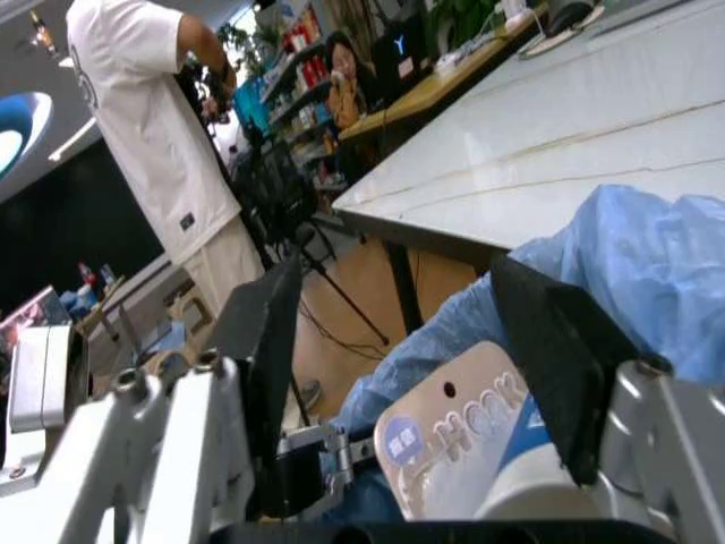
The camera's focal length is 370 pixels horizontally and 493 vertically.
how far the spot at (360, 68) from the spot at (446, 251)
[metres]
2.02 m
What's the distance from my viewpoint to the spot at (360, 68) in metres?
2.28 m
What is the distance between the spot at (332, 314) and the spot at (248, 258), measured point to point in metres?
1.15 m
